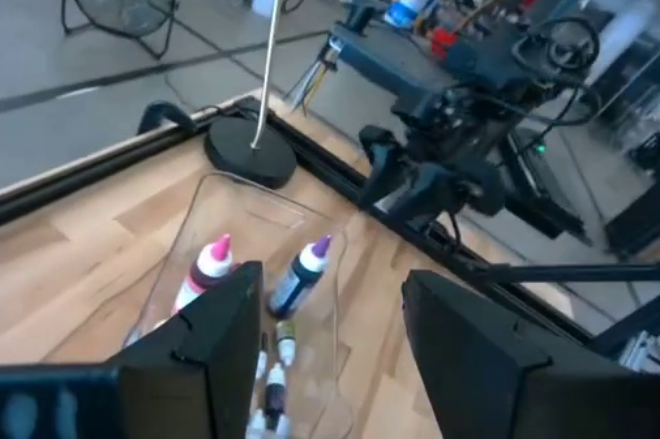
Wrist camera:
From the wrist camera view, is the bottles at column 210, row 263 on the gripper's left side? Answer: Yes
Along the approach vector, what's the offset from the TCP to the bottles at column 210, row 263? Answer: 22.8cm
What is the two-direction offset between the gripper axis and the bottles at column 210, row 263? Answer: Left by 8.7cm, then down by 11.2cm
